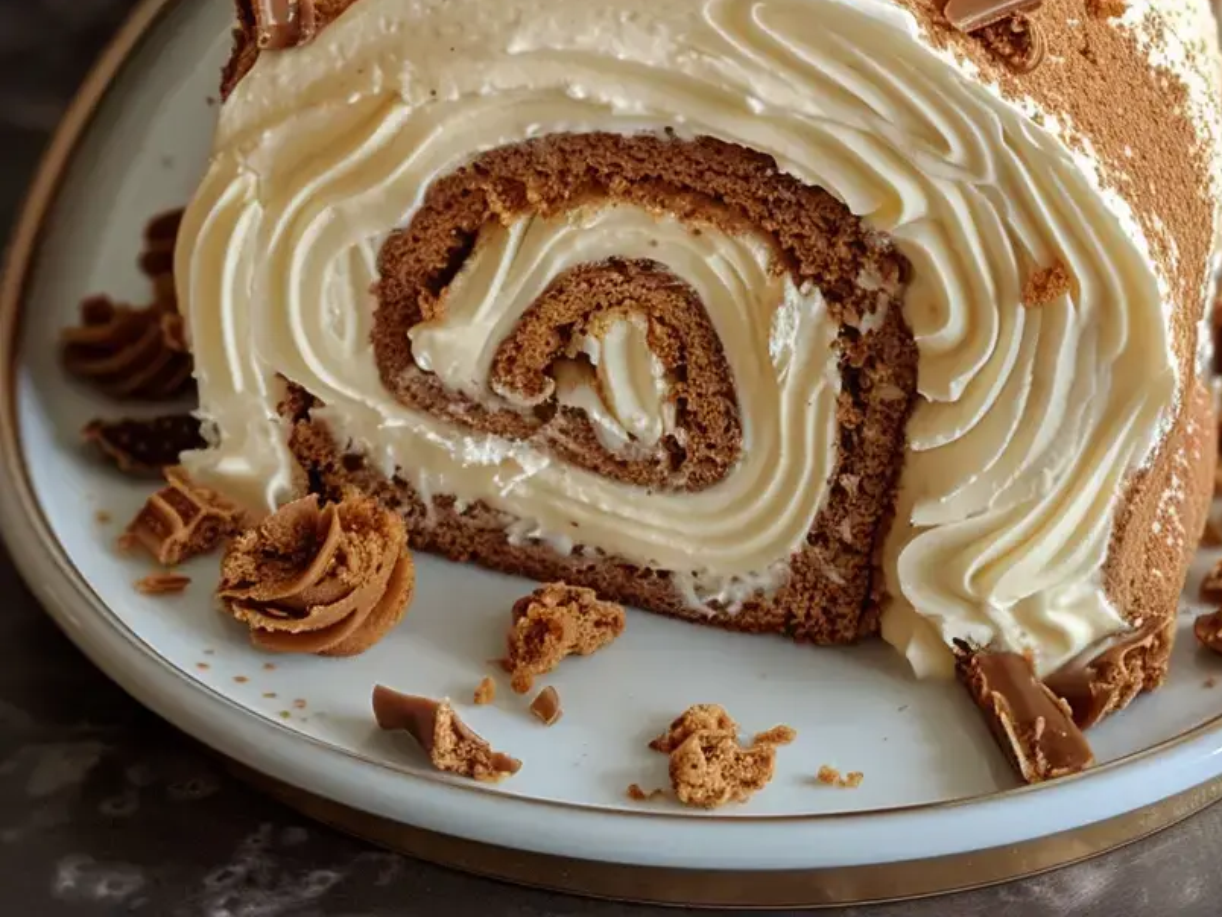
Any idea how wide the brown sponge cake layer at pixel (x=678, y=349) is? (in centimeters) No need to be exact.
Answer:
Approx. 6 centimeters.
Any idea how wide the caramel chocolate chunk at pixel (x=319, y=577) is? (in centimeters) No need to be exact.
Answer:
Approx. 2 centimeters.
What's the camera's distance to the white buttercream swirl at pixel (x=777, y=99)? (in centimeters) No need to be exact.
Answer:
Approx. 31 centimeters.
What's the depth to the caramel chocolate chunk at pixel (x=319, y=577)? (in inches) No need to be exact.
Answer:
Approx. 13 inches.
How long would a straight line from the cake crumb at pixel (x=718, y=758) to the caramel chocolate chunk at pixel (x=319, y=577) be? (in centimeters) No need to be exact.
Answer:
Approx. 5 centimeters.
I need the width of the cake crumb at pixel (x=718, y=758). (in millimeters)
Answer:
Approx. 13 millimeters.
